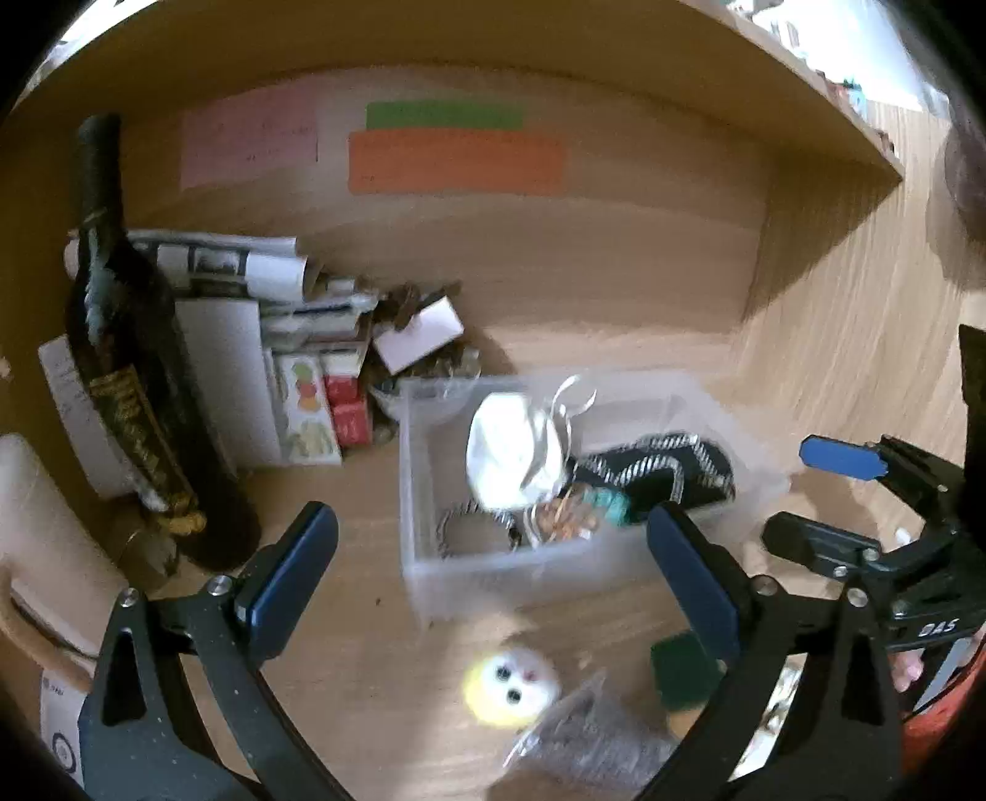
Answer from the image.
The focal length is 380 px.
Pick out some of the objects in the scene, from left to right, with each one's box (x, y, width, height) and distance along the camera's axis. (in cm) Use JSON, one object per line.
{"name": "white paper roll", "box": [63, 231, 255, 73], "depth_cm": 19.3}
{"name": "red small box", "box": [324, 375, 36, 32], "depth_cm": 27.7}
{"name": "red small box", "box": [330, 396, 42, 51], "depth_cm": 29.8}
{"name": "orange sticky note", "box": [349, 128, 217, 68], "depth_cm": 28.7}
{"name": "green sticky note", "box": [366, 100, 158, 31], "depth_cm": 26.4}
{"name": "clear plastic bin", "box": [400, 370, 389, 252], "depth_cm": 29.9}
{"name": "yellow white plush toy", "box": [463, 647, 98, 81], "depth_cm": 13.7}
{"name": "white pouch", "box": [466, 376, 130, 135], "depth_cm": 24.8}
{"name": "black pouch", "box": [570, 432, 165, 92], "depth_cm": 25.1}
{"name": "green sponge", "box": [651, 631, 71, 82], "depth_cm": 16.2}

